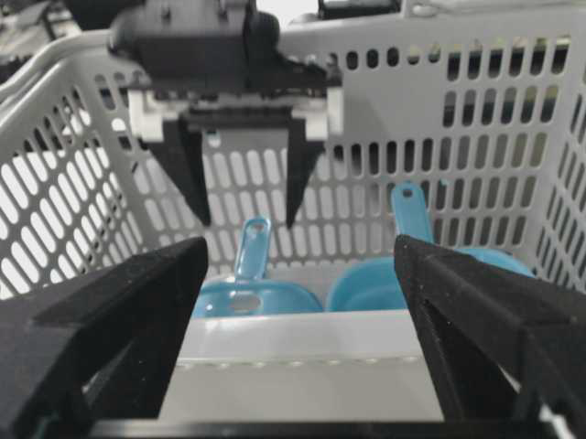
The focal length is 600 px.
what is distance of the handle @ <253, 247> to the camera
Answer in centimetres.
48.4 cm

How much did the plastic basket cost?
The photo doesn't show a price, so I can't tell what it cost.

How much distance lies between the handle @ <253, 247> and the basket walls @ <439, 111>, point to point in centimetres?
18.3 cm

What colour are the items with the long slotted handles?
Light blue.

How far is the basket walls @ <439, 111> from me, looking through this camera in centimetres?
46.6 cm

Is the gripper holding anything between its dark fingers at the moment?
No, there doesn't seem to be anything held between the fingers.

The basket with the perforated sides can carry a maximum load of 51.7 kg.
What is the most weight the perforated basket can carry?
51.7 kg.

